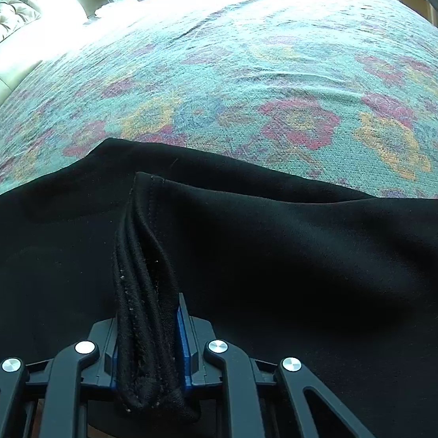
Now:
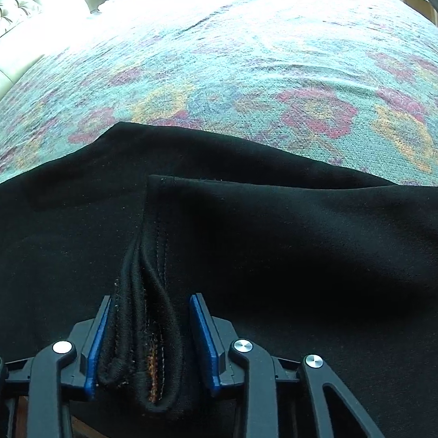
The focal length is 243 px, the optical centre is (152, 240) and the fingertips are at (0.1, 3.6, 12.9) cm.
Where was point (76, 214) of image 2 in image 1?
[69, 228]
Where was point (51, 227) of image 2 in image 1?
[46, 239]
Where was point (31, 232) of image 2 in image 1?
[29, 243]
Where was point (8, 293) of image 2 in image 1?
[8, 300]
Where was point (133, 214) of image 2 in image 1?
[118, 227]
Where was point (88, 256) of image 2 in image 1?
[79, 267]
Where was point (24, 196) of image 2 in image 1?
[22, 209]
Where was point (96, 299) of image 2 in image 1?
[88, 306]
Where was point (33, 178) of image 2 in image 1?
[31, 191]
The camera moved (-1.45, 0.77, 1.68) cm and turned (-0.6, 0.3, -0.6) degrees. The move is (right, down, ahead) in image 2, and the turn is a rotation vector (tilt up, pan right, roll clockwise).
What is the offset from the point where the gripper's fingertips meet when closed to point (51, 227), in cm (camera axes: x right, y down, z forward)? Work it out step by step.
Same point in image 1: (46, 239)
Lens distortion: small
With the camera's turn undone = (46, 239) rotated by (0.6, -0.3, 0.6) degrees = (44, 235)
Parallax in y = 235 − 227 = 8 px, too small to triangulate
Estimated depth ≈ 21.2 cm
Right of the camera ≈ -9.4 cm
Down from the camera ≈ -1.2 cm
From the fingertips = (right, down, depth) − fingertips = (-9.4, -1.2, 21.2) − (0.1, 3.6, 12.9) = (-9.5, -4.8, 8.3) cm
Between the fingers? no
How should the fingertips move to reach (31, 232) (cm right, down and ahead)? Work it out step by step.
Same point in image 1: (29, 243)
Lens distortion: too large to triangulate
Estimated depth ≈ 22.1 cm
Right of the camera ≈ -12.1 cm
Down from the camera ≈ -0.8 cm
From the fingertips = (right, down, depth) − fingertips = (-12.1, -0.8, 22.1) − (0.1, 3.6, 12.9) = (-12.2, -4.4, 9.2) cm
Between the fingers? no
